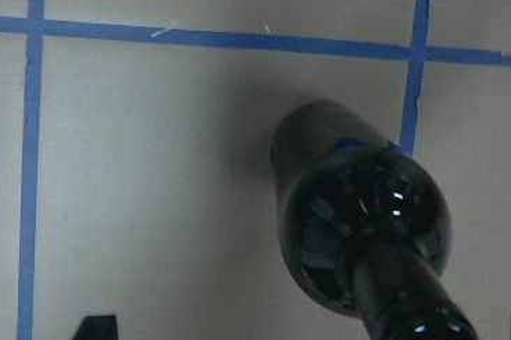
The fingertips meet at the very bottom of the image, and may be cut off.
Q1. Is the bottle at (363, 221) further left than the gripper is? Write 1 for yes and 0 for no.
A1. 0

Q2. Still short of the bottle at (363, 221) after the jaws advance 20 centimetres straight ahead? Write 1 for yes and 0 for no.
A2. 0

